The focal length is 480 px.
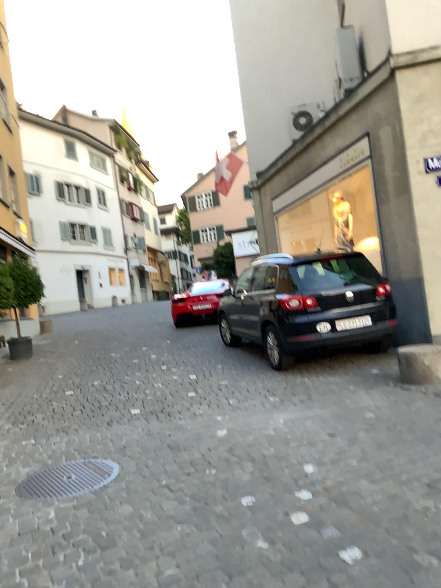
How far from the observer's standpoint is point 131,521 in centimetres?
281

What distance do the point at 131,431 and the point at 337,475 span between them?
2.07 metres

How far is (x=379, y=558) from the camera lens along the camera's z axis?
229cm

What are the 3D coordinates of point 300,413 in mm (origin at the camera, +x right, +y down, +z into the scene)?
(809, 1251, 4797)

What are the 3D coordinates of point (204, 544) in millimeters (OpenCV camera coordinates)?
(-78, 1330, 2500)

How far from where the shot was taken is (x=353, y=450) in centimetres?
372

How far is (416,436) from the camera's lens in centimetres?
397

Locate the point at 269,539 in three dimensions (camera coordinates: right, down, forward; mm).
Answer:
(255, 1305, 2498)

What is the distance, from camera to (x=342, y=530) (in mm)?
2543

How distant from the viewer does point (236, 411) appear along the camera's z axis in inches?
196

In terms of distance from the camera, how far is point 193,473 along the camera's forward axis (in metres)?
3.43

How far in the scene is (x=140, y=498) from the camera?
10.2 ft

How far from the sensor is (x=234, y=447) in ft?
12.8

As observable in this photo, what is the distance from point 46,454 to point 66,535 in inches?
60.7
